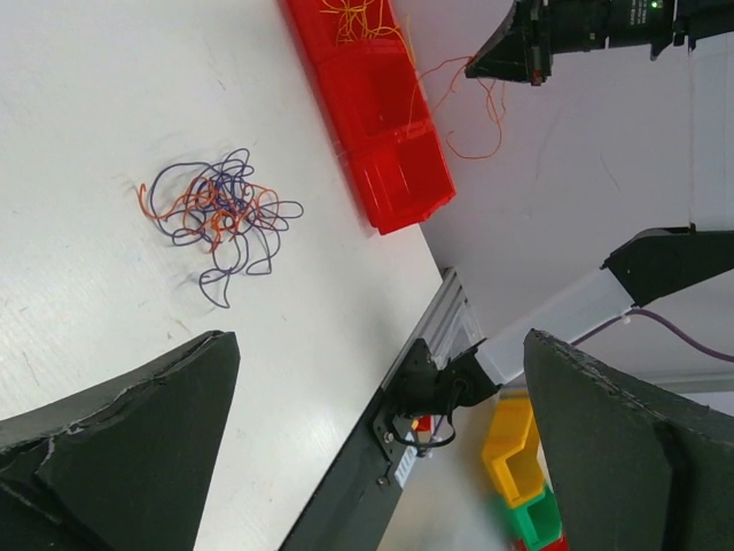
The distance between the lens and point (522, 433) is 89.8 cm.
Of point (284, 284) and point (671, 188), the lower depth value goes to point (284, 284).
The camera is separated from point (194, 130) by 49.4 cm.
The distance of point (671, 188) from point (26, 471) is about 83.9 cm.
